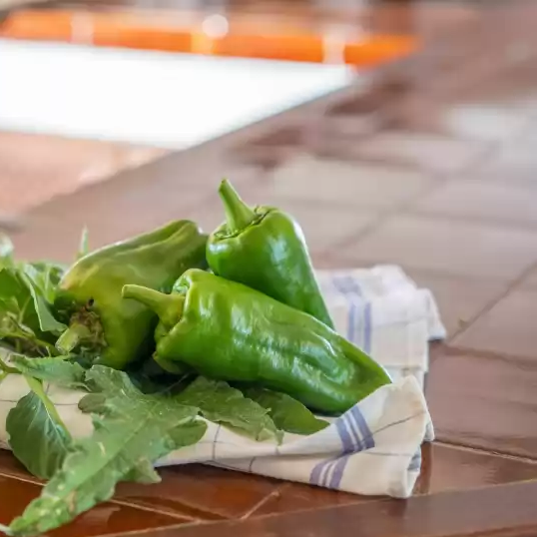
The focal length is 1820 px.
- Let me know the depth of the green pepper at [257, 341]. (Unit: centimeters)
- 95.0 centimeters
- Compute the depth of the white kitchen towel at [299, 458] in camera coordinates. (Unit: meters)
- 0.930 meters
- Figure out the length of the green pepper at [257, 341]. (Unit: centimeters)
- 14.6 centimeters
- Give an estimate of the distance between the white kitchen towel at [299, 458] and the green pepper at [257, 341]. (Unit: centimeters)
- 6.5 centimeters
